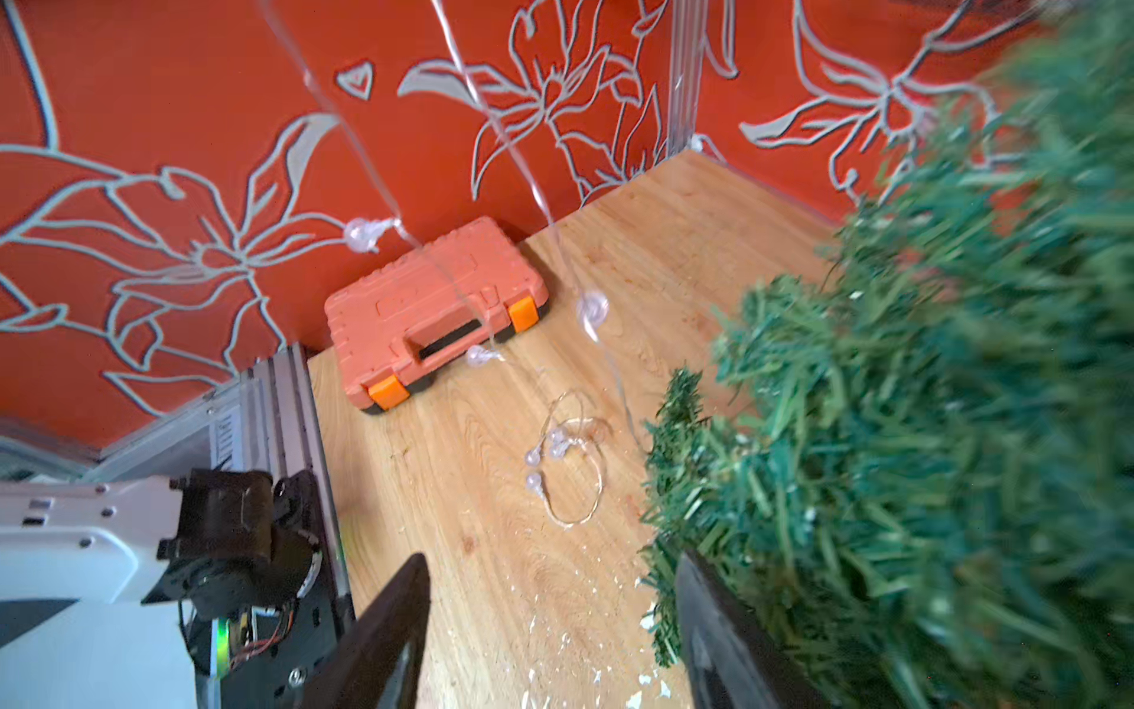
Before I go further, how long is the orange tool case at pixel (403,323)?
I'd put the orange tool case at pixel (403,323) at 264 mm.
Report the depth value at the orange tool case at pixel (403,323).
Somewhere near 505 mm.
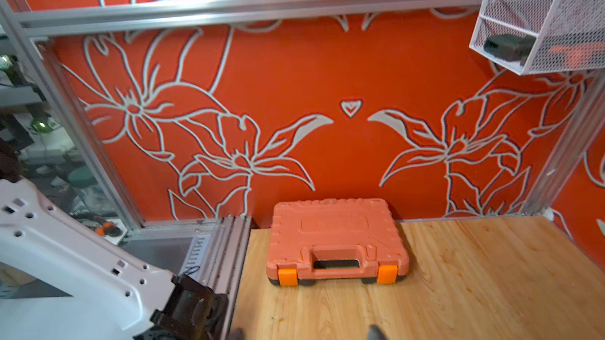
Report the depth value at the orange tool case at pixel (333,238).
Somewhere near 516 mm.
